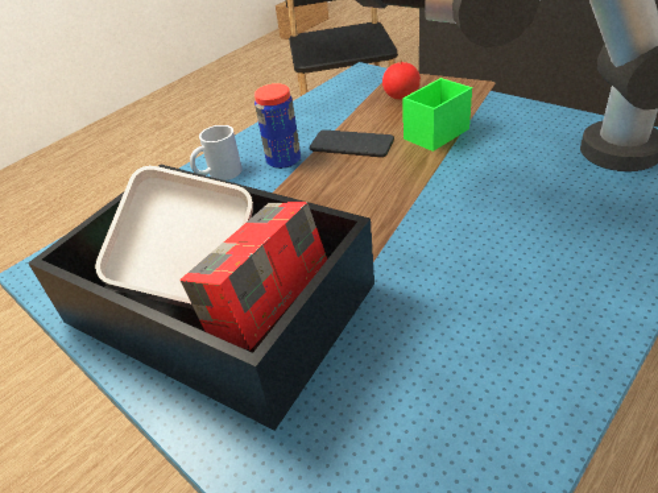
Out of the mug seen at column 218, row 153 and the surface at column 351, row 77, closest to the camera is the mug seen at column 218, row 153.
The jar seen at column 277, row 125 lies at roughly 38.5 in from the camera.
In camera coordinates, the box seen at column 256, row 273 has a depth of 23.9 in.
